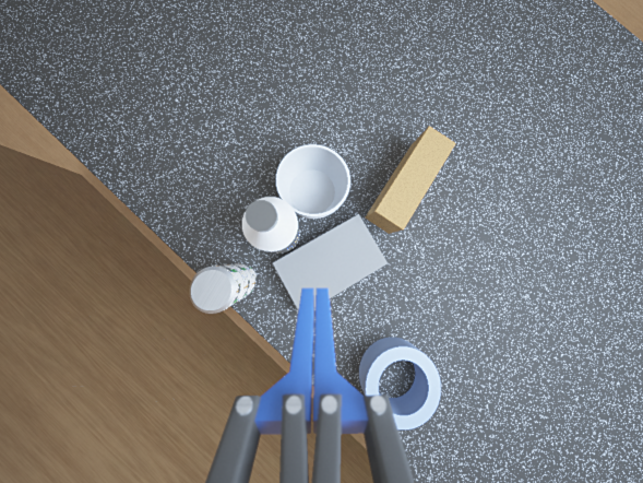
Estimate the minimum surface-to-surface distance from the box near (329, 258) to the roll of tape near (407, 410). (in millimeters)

Around 104 mm

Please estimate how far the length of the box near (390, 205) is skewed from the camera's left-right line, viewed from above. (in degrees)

Around 56 deg

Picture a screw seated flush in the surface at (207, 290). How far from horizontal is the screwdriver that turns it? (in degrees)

Around 90 deg

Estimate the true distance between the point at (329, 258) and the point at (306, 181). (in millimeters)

Around 139 mm

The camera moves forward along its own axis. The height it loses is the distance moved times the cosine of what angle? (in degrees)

Around 5 deg

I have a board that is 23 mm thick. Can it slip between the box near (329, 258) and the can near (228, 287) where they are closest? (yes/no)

Yes

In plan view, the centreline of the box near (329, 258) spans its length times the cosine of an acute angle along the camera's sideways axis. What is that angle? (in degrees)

Around 30 deg

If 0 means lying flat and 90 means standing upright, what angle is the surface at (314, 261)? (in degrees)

Around 0 deg

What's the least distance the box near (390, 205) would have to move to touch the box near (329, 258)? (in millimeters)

Around 14 mm

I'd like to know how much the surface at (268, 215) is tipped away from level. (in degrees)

Around 0 deg

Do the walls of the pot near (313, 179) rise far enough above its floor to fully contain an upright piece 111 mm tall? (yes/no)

No

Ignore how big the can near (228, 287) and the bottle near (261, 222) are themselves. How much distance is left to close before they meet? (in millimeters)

Around 41 mm

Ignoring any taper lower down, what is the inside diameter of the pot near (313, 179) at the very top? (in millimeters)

Around 102 mm

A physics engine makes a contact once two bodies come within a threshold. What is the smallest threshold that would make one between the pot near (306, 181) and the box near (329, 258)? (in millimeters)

Around 24 mm

